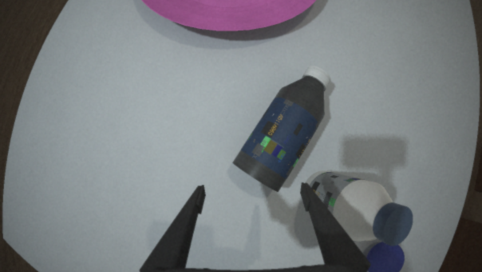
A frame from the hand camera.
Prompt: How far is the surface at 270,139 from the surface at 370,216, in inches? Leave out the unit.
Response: 4.3

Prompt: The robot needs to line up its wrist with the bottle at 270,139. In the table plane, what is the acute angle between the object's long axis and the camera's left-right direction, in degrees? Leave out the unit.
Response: 57

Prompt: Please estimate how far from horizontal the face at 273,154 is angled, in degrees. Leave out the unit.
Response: 6

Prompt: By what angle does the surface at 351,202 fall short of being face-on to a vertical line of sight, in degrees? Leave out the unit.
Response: 63

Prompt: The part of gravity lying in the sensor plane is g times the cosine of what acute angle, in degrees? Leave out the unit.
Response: 86

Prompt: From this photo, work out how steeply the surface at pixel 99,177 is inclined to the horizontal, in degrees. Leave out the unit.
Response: 0

